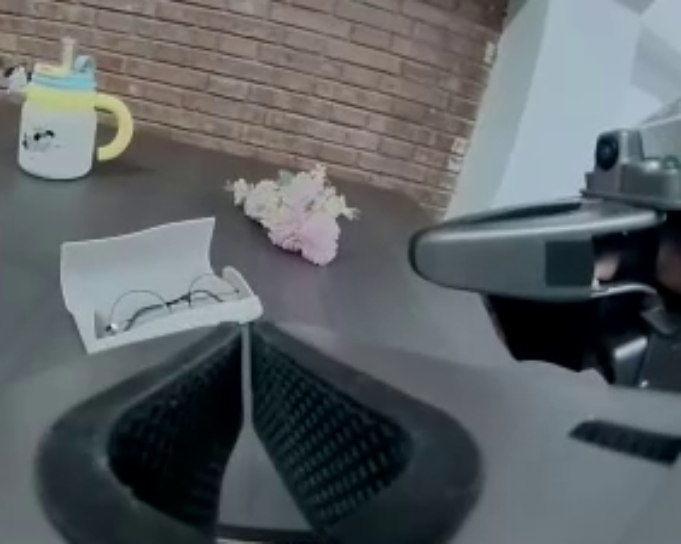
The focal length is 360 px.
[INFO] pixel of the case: (160, 281)
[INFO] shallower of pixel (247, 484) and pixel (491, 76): Pixel (247, 484)
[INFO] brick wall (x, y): (262, 54)
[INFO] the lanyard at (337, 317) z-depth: Not in view
